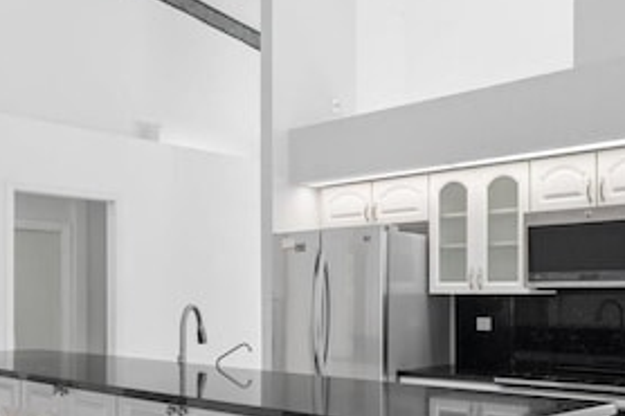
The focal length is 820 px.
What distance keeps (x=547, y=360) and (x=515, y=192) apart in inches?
41.0

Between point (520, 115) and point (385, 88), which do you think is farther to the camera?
point (385, 88)

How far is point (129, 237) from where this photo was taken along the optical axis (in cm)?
638

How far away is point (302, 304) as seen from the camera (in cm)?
529

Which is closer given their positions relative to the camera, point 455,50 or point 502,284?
point 502,284

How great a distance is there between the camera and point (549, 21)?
6.28 meters

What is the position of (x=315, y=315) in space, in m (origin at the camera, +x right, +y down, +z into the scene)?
(0.02, 0.70, 5.19)

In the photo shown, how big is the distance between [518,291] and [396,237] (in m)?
0.79

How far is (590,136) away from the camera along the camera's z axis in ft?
14.0

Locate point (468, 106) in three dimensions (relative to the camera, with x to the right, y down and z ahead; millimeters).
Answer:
(888, -562, 4827)

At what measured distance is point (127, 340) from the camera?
6250 mm

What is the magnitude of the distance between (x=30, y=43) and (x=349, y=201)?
2629 mm

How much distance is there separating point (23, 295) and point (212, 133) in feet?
7.24

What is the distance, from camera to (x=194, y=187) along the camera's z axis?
694 cm

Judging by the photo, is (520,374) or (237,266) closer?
(520,374)

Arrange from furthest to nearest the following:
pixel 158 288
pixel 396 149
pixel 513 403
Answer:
1. pixel 158 288
2. pixel 396 149
3. pixel 513 403

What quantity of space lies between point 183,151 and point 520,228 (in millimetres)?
3146

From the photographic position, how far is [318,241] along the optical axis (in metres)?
5.25

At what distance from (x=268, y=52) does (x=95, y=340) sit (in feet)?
8.60

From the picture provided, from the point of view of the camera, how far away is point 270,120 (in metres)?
5.60

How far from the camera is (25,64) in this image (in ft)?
19.8

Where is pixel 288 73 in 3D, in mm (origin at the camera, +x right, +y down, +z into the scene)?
(-166, -893, 5672)

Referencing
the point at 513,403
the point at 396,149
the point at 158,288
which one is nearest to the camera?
the point at 513,403
